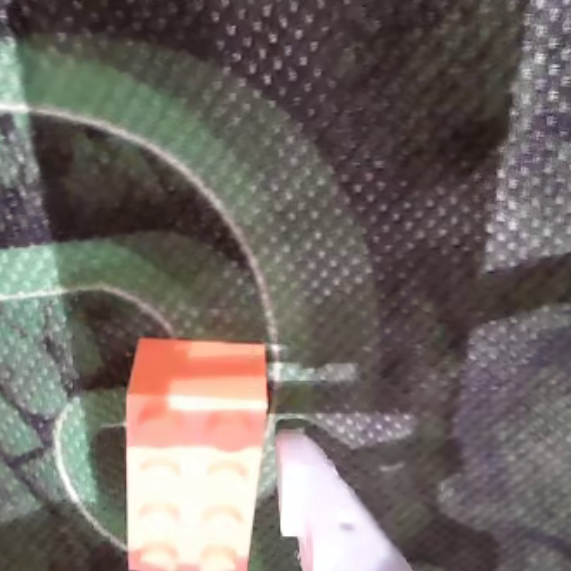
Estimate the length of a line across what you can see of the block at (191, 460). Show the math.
Physical span ≈ 1.9 cm
Edge pixels: (127, 460), (260, 460)
Apparent span = 260 - 127 = 133 px
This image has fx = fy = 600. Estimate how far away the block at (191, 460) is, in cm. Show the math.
Distance from the camera = focal length · physical span / apparent span = 600 · 1.9 / 133 = 8.6 cm
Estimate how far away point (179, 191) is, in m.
0.08
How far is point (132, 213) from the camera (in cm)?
8.0
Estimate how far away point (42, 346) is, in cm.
9.3
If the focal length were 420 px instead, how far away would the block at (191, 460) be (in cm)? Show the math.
Distance from the camera = focal length · physical span / apparent span = 420 · 1.9 / 133 = 6.0 cm
